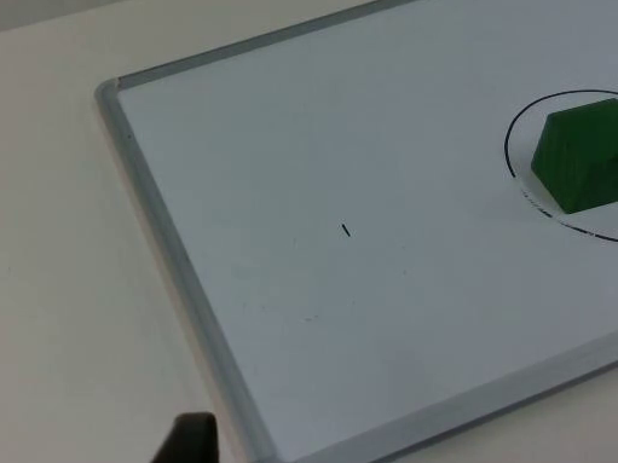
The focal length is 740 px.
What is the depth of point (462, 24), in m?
0.642
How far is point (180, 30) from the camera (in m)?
0.678
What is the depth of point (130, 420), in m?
0.425
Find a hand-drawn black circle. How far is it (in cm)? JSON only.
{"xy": [578, 91], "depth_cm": 57.4}
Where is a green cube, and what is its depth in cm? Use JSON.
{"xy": [576, 156], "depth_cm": 47.0}
